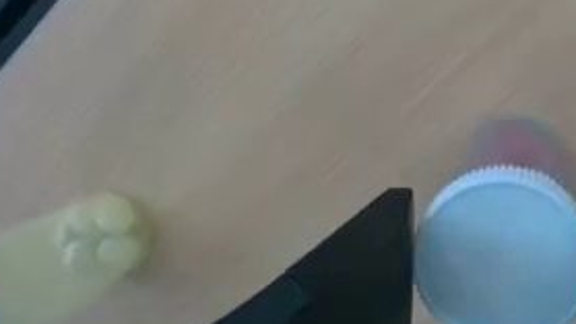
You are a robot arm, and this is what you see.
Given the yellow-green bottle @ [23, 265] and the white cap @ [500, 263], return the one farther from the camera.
the yellow-green bottle
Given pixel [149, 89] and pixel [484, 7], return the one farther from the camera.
pixel [149, 89]
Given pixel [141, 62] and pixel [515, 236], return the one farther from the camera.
pixel [141, 62]
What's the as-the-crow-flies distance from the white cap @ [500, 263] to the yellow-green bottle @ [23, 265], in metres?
0.105 meters
